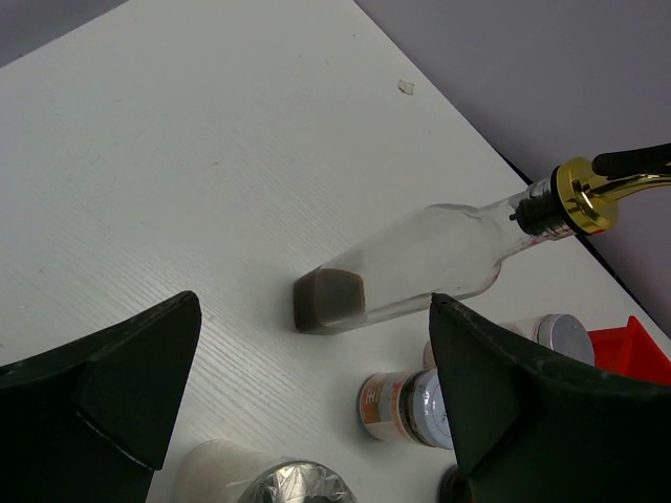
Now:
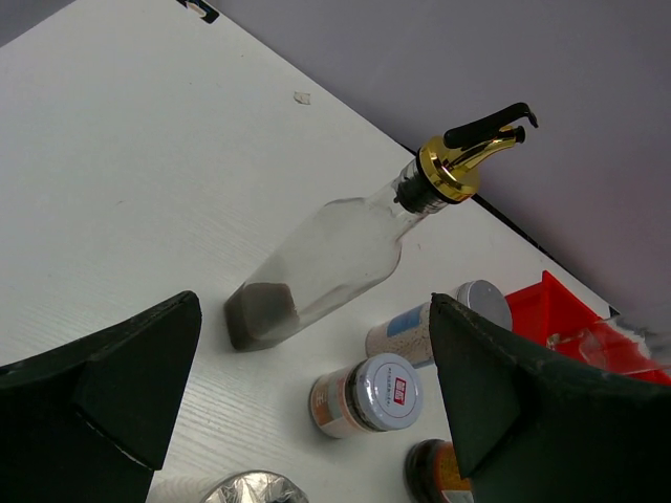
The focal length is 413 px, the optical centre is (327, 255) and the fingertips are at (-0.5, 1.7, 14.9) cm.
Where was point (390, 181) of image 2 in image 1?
[510, 196]
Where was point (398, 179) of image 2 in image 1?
[522, 196]
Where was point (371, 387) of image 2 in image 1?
[429, 400]
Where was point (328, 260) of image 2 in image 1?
[417, 264]
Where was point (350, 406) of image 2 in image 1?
[402, 412]
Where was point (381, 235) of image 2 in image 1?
[483, 251]
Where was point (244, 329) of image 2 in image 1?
[311, 312]
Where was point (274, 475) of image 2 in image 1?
[327, 470]
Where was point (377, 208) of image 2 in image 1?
[487, 222]
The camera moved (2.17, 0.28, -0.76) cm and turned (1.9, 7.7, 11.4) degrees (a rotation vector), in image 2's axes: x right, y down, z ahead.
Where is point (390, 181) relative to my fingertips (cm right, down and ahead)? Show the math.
Same point in image 1: (510, 196)
Lens distortion: small
With the camera's turn undone = (510, 196) rotated by (-1.9, -7.7, -11.4) degrees = (434, 184)
Shift in x = 434 - 390 = 44 px
Pixels from centre = 434 - 327 = 107 px
Depth = (focal length · move right - pixels from centre · move ahead) / shift = (413 · 2.17 - 107 · (-0.76)) / 44 = (896.21 - (-81.32)) / 44 = 977.53 / 44 = 22.2 cm
Right of the camera = (x - centre x) · depth / focal length = (390 - 327) · 22.2 / 413 = 3.4 cm
Down from the camera = (y - centre y) · depth / focal length = (181 - 255) · 22.2 / 413 = -4.0 cm
Offset = (right, down, depth) - fingertips = (3.4, -4.0, 22.2) - (-0.5, 1.7, 14.9) = (3.9, -5.7, 7.3) cm
Between the fingers? no
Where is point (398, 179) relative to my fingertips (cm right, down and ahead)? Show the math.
Same point in image 1: (522, 196)
Lens distortion: small
With the camera's turn undone = (522, 196) rotated by (-1.9, -7.7, -11.4) degrees = (444, 182)
Shift in x = 444 - 398 = 46 px
Pixels from centre = 444 - 327 = 117 px
Depth = (focal length · move right - pixels from centre · move ahead) / shift = (413 · 2.17 - 117 · (-0.76)) / 46 = (896.21 - (-88.92)) / 46 = 985.13 / 46 = 21.4 cm
Right of the camera = (x - centre x) · depth / focal length = (398 - 327) · 21.4 / 413 = 3.7 cm
Down from the camera = (y - centre y) · depth / focal length = (179 - 255) · 21.4 / 413 = -3.9 cm
Offset = (right, down, depth) - fingertips = (3.7, -3.9, 21.4) - (-0.5, 1.7, 14.9) = (4.2, -5.6, 6.5) cm
Between the fingers? no
